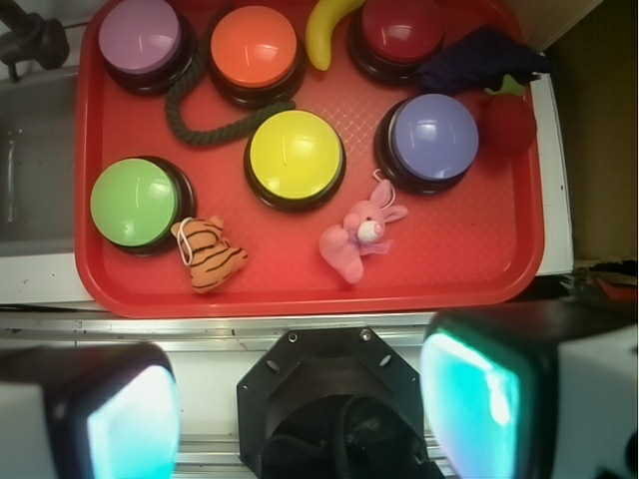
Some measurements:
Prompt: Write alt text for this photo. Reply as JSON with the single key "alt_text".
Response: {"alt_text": "Overhead view of a red tray holding colourful round buttons, small plush toys, a dark rope and a toy banana, with gripper parts in the foreground."}

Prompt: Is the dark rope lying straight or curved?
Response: Curved.

Prompt: Can you estimate how far the tiger @ <210, 256> is from the orange button @ <254, 49> in inches? Leave out the unit.
Response: 6.7

Prompt: Guess how far point <379, 278> is from the lens. [inches] Leave out the unit.
Response: 11.5

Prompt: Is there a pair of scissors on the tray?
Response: No, there isn't.

Prompt: Please verify whether the lens is less than 4.6 in from the orange button @ <254, 49>.
Response: No.

